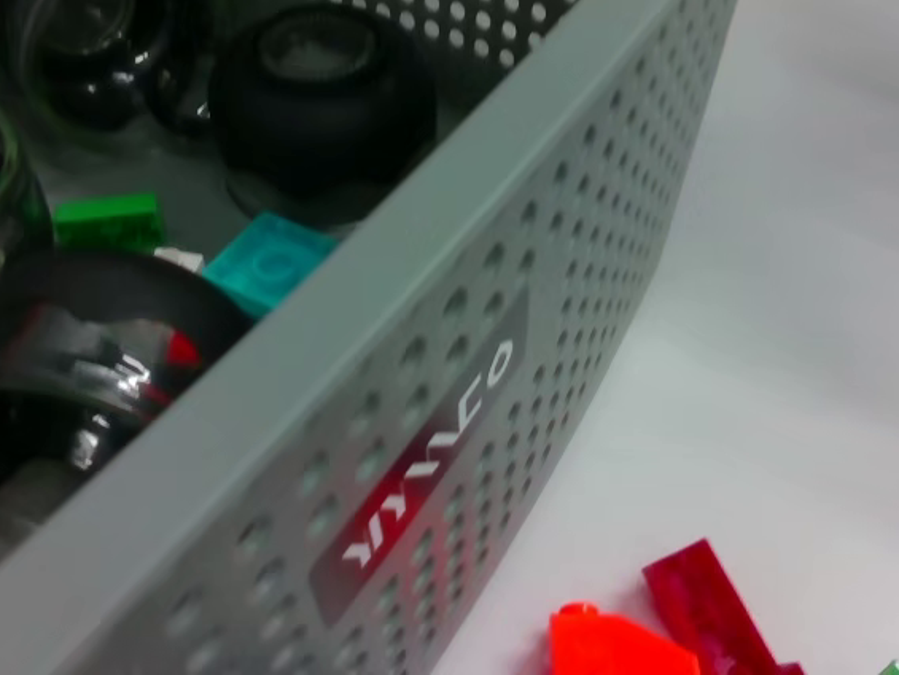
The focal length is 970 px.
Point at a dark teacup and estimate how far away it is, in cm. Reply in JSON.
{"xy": [319, 101], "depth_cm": 29.1}
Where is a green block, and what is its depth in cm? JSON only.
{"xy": [108, 218], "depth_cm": 30.6}
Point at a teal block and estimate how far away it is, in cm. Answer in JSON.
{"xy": [266, 266], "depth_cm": 29.4}
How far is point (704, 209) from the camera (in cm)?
32.2
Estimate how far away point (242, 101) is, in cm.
29.7
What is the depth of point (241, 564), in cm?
10.7
